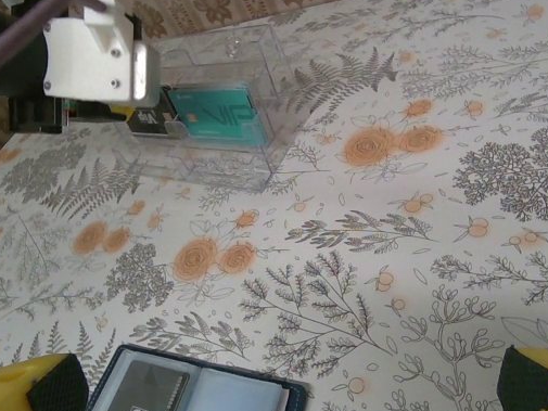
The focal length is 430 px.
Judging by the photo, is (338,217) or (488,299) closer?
(488,299)

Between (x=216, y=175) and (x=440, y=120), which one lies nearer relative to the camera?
(x=440, y=120)

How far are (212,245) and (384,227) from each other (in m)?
0.144

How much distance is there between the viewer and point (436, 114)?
13.59 inches

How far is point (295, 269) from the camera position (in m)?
0.306

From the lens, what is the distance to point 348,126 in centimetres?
38.1

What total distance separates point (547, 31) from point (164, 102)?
0.348 meters

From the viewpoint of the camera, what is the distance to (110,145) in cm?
54.5

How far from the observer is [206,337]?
300 millimetres

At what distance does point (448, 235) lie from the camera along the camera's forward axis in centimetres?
27.2

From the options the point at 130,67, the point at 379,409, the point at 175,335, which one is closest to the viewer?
the point at 379,409

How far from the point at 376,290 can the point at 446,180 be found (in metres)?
0.098

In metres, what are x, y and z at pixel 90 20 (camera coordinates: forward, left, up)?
(0.266, 0.114, 0.115)

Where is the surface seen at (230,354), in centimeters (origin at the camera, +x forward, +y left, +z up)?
(28.4, 2.9, -10.0)

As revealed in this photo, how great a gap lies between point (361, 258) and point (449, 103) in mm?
160

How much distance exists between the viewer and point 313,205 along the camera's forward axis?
338 mm

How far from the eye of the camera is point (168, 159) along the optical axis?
1.526 ft

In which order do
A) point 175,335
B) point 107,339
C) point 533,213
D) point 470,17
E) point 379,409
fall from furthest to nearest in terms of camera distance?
point 470,17 → point 107,339 → point 175,335 → point 533,213 → point 379,409

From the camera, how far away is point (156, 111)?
1.396 ft

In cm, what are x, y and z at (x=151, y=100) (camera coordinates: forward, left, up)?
(30.4, 8.7, 7.5)

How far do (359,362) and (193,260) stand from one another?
0.166m

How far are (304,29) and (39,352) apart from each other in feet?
1.480

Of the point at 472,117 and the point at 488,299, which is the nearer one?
the point at 488,299
